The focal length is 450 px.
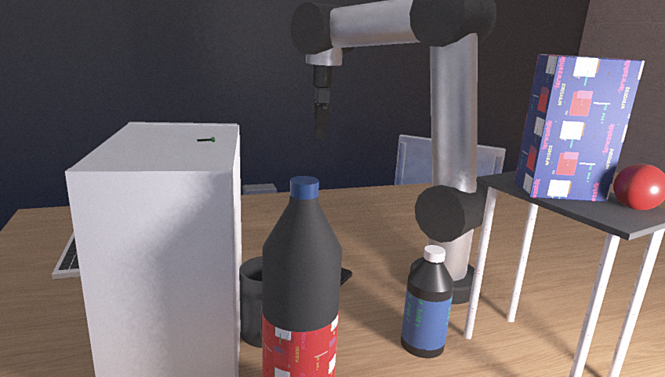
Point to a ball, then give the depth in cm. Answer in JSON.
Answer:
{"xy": [640, 186], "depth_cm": 53.4}

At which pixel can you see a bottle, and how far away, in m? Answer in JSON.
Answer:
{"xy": [427, 305], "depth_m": 0.657}

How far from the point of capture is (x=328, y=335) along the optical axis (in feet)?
1.65

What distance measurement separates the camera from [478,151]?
177.5 cm

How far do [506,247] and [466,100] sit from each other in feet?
1.53

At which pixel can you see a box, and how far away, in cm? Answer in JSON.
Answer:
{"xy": [575, 126], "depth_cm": 55.6}

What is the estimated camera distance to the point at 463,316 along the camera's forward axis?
795 mm

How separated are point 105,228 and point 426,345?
1.543 ft

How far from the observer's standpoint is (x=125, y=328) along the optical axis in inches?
21.71

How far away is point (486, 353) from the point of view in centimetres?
70.3

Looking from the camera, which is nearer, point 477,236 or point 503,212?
point 477,236

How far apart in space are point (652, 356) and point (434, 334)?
1.185 feet

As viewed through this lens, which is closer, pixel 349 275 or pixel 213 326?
pixel 213 326

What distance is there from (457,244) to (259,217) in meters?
0.54

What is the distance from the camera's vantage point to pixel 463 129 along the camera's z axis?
765 millimetres

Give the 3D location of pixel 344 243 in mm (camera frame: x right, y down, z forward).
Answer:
(28, 126, 1048)

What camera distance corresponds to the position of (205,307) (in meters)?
0.56

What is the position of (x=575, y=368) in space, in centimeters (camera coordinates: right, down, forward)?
(30.7, 22.7, 57.1)

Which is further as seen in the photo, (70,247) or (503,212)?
(503,212)

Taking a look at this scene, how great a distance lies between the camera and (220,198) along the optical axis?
20.35 inches
